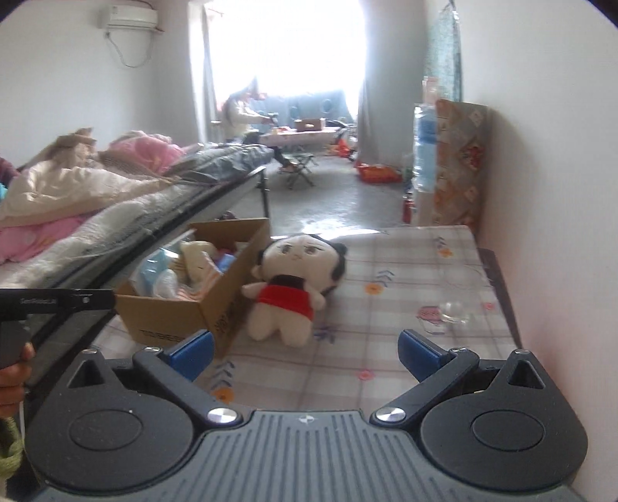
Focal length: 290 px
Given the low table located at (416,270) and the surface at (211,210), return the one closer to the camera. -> the low table located at (416,270)
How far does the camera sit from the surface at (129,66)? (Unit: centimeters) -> 225.7 cm
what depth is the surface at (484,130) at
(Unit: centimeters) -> 81.1 cm
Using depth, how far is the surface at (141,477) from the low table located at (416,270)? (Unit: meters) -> 0.594 m
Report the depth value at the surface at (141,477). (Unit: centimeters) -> 3.4 cm
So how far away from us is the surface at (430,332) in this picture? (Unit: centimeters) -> 42.0 cm
